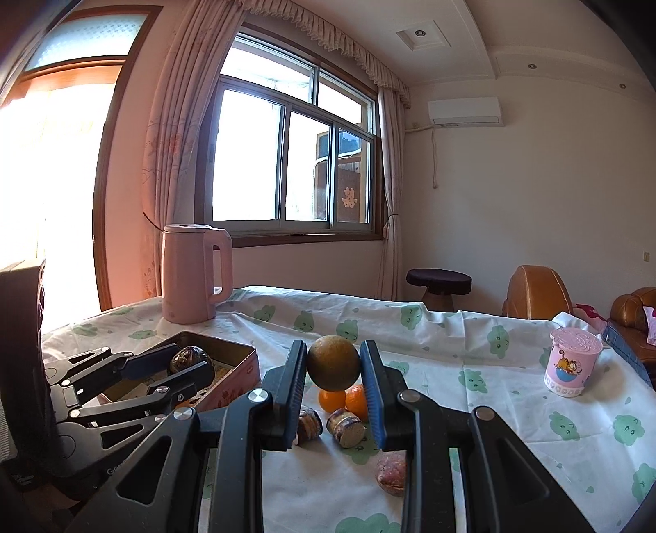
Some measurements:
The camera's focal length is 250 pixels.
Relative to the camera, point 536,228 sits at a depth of 1700 mm.
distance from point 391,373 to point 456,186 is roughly 2605 mm
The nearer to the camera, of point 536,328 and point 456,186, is point 536,328.
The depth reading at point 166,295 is 485 mm.
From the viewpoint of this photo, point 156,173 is 835 mm away.
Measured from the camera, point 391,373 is 93 mm away.
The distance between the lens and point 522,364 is 329 mm.
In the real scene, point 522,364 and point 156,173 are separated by 1368 mm, point to point.
